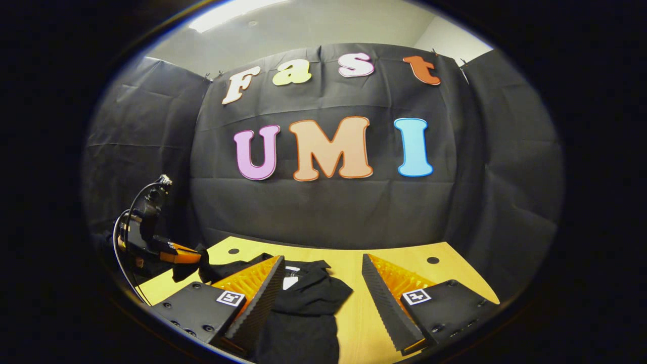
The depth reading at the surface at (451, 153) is 56 centimeters.
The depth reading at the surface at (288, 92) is 68 centimeters.
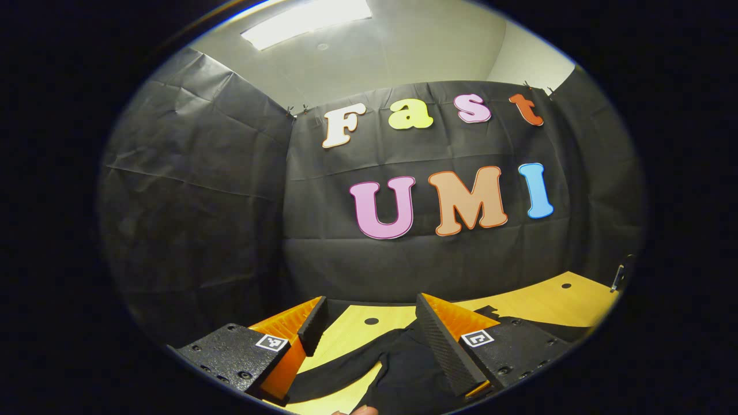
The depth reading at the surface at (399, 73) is 115 centimeters.
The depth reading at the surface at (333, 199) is 87 centimeters.
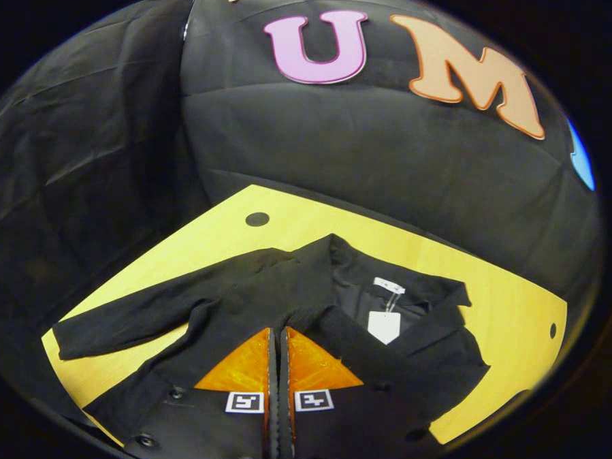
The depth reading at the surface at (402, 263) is 37 centimeters.
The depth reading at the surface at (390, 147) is 45 centimeters.
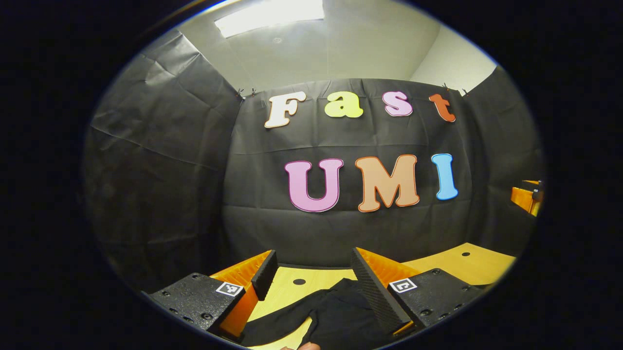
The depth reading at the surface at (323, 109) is 85 centimeters.
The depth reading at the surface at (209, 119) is 69 centimeters.
